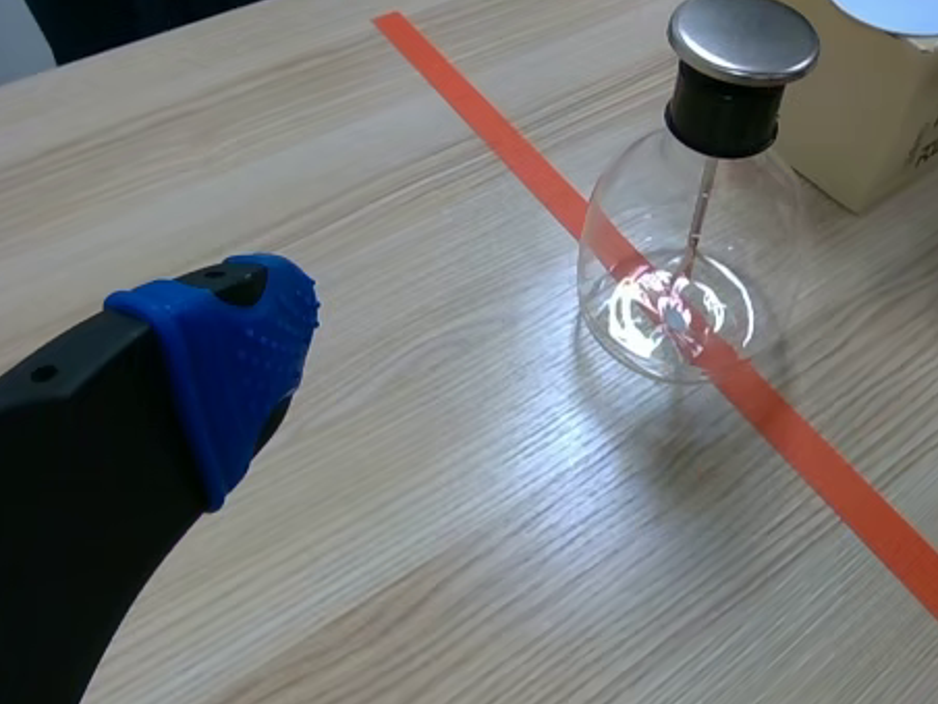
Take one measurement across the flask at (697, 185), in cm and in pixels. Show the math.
Actual size ~ 7.6 cm
Edges: (600, 177), (796, 194)
Size in the image = sqrt((796 - 600)**2 + (194 - 177)**2) = 197 px
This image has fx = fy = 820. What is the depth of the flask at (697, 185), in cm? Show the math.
Depth = focal length * actual size / size in the image = 820 * 7.6 / 197 = 31.6 cm
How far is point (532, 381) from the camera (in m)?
0.352
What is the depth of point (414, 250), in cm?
39.9
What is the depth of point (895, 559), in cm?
30.4
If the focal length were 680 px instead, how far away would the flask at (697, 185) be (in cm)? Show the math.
Depth = focal length * actual size / size in the image = 680 * 7.6 / 197 = 26.2 cm
